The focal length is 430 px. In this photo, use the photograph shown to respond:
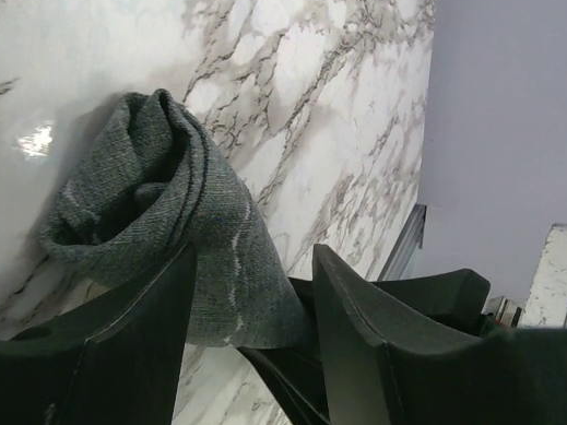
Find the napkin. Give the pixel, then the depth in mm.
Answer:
(146, 193), 137 mm

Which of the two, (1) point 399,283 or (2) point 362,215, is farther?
(2) point 362,215

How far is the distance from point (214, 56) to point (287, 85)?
7.1 centimetres

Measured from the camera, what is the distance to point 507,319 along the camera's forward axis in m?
0.158

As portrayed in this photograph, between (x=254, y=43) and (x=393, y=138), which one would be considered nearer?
(x=254, y=43)

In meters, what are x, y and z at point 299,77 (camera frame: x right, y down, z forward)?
(0.010, -0.081, 0.254)

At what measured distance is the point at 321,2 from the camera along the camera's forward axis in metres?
0.258

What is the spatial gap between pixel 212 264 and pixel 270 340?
4.9cm

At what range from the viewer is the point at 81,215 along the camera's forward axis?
129 millimetres

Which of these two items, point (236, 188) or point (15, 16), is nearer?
point (15, 16)

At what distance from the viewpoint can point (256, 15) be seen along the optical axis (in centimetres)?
20.0

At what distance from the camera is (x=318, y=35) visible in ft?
0.862

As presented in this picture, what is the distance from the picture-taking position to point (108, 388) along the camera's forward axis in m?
0.070

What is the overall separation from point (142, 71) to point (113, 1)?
24 mm

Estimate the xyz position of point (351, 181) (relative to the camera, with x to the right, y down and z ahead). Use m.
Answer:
(0.060, -0.028, 0.383)

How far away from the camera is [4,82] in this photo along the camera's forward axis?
0.108 m

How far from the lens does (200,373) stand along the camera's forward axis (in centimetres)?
22.6

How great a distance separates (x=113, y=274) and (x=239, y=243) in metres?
0.044
